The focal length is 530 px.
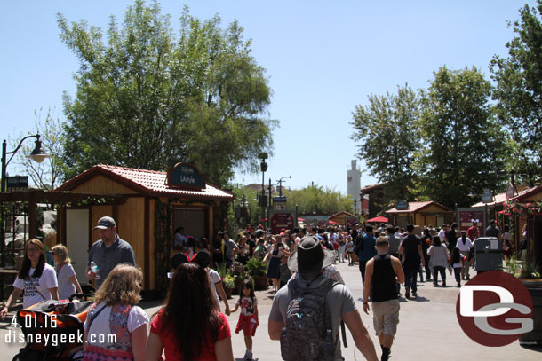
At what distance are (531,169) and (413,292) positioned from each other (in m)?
24.2

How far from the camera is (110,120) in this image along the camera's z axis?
3148cm

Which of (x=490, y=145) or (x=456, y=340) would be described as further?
(x=490, y=145)

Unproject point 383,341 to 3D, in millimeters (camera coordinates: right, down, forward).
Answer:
(1536, 2198, 7281)

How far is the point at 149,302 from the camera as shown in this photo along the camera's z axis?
43.8ft

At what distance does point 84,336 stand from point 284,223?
19.9 metres

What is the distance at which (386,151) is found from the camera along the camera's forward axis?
5022 cm

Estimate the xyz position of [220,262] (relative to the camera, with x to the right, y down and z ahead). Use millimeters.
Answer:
(-1496, 2463, 15875)

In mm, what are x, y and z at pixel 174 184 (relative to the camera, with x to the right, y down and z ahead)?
(-2654, 98, 14664)

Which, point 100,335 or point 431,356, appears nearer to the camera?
point 100,335

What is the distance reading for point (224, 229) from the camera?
17.0 metres

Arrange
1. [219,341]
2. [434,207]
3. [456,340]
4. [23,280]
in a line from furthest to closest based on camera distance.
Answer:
[434,207] → [456,340] → [23,280] → [219,341]

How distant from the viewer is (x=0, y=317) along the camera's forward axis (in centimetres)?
618

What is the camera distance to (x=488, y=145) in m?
39.2

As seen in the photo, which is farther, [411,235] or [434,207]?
[434,207]

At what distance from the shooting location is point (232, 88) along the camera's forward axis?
33719 millimetres

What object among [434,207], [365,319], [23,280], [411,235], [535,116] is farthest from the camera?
[434,207]

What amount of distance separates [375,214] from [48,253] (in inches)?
2726

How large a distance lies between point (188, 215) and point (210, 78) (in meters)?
18.8

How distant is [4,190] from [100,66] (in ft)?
44.9

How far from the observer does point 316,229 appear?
21.4 metres

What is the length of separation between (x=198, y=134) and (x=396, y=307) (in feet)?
82.7

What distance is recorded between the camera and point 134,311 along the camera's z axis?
385cm
